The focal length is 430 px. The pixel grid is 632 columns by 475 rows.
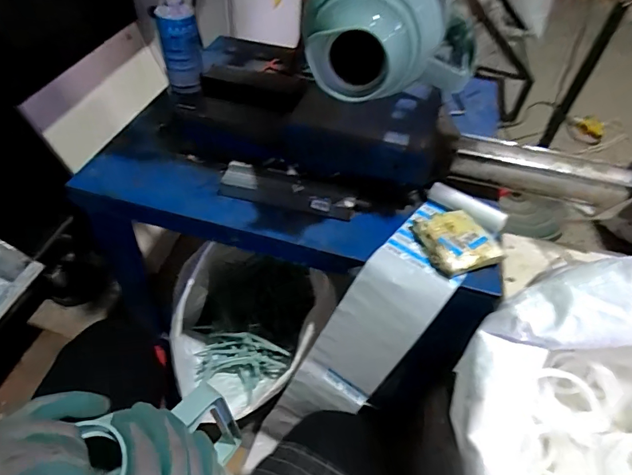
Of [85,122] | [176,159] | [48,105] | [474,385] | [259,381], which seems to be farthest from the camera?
[85,122]

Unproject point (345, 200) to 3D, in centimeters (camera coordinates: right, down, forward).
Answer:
(4.2, -5.4, 63.4)

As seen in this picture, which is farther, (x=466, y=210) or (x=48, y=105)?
(x=48, y=105)

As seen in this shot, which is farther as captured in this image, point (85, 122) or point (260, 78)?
point (85, 122)

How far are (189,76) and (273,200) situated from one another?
0.29 metres

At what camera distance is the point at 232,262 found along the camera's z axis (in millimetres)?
1093

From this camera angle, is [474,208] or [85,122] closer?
[474,208]

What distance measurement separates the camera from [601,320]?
396 millimetres

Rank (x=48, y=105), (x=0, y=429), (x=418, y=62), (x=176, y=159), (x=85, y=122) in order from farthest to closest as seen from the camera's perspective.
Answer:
1. (x=85, y=122)
2. (x=48, y=105)
3. (x=176, y=159)
4. (x=418, y=62)
5. (x=0, y=429)

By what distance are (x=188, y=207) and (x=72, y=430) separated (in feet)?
1.23

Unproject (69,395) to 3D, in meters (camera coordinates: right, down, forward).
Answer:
(-0.203, 0.130, 0.340)

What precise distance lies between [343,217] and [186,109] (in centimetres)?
29.5

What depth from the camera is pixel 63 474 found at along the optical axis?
26.6cm

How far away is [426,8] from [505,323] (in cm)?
32.0

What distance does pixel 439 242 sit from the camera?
592 mm

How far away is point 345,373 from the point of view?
0.65 meters

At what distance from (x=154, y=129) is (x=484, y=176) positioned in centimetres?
55.2

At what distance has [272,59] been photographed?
3.207ft

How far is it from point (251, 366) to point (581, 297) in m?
0.65

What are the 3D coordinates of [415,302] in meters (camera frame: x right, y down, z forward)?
(0.129, 0.085, 0.574)

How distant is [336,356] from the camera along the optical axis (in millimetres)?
645

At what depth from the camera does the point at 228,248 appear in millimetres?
1089

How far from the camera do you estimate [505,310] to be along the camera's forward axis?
1.356 ft
